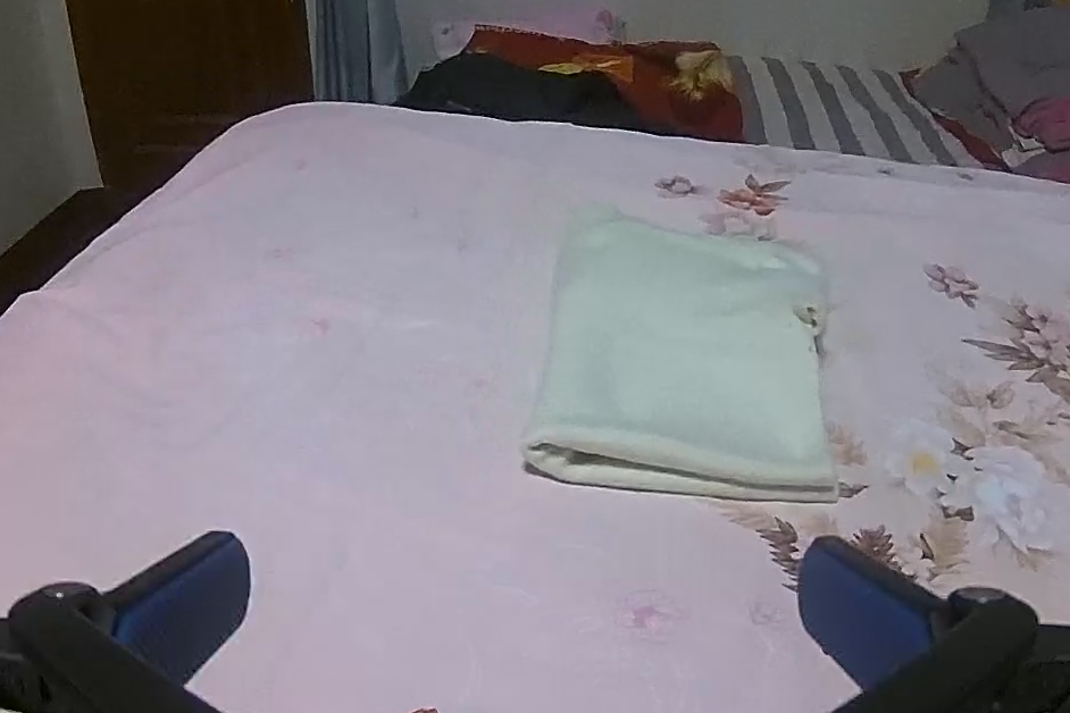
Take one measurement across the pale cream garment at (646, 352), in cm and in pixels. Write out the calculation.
Actual size ≈ 18.6 cm
Opposite edges: (548, 342), (819, 371)
Apparent size = √((819 - 548)² + (371 - 342)²) = 273 px
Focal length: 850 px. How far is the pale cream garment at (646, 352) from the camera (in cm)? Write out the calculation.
Distance = focal length · actual size / apparent size = 850 · 18.6 / 273 = 57.9 cm
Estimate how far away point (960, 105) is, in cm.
177.1
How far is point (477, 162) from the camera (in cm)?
82.8
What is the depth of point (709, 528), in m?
0.445
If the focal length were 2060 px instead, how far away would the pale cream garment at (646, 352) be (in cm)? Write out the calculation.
Distance = focal length · actual size / apparent size = 2060 · 18.6 / 273 = 140.4 cm
